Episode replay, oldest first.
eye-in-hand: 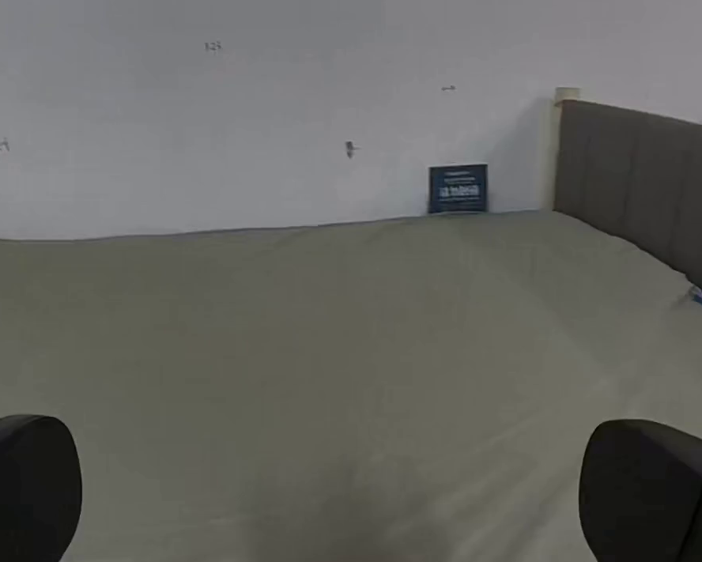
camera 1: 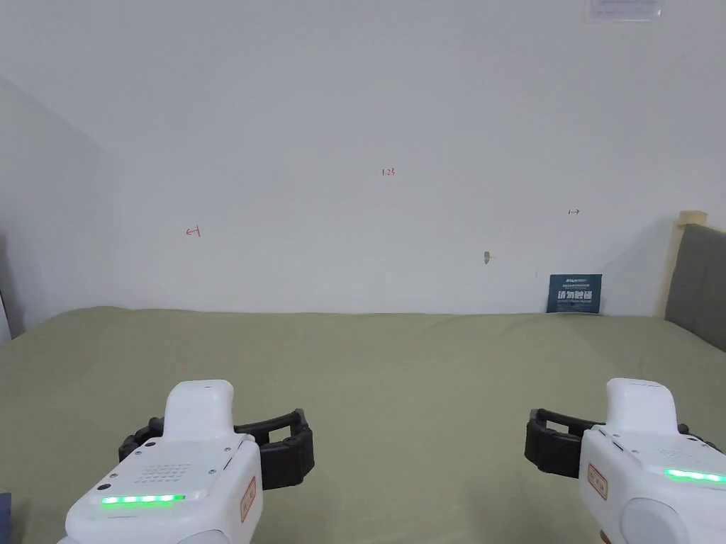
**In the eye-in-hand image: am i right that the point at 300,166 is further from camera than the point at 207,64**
yes

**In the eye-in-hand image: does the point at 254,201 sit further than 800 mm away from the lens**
yes

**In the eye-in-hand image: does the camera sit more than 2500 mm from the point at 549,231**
no

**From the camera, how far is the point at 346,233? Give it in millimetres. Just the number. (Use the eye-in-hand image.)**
1061

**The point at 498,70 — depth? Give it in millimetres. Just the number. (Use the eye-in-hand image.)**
1095

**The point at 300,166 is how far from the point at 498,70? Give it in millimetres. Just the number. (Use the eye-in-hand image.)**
607

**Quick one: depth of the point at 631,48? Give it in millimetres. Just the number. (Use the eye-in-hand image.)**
1119

